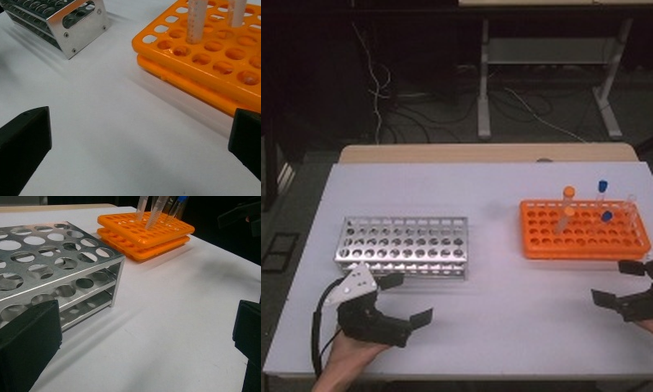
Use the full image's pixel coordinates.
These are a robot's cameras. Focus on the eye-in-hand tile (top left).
Please compare point (x=208, y=100) and point (x=185, y=186) and say which is nearer to the camera. -> Point (x=185, y=186)
Depth check: which is nearer the camera, the orange rack at (x=239, y=77) or point (x=38, y=99)? -> The orange rack at (x=239, y=77)
Work out which of point (x=223, y=127) and point (x=47, y=147) is closer to the camera. -> Point (x=47, y=147)
